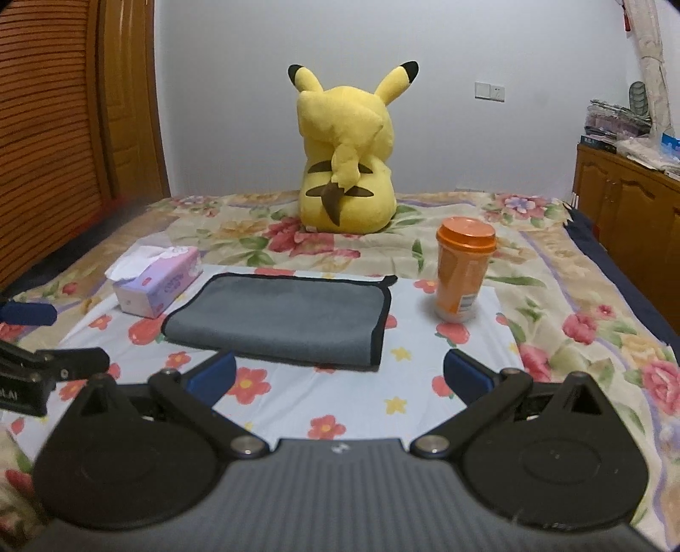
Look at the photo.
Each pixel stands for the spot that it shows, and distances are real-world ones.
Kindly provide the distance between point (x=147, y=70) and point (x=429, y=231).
The distance is about 1947 millimetres.

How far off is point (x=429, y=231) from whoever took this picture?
Maybe 738 millimetres.

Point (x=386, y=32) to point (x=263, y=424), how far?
They're about 1750 millimetres apart.

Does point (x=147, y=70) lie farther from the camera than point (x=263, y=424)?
Yes

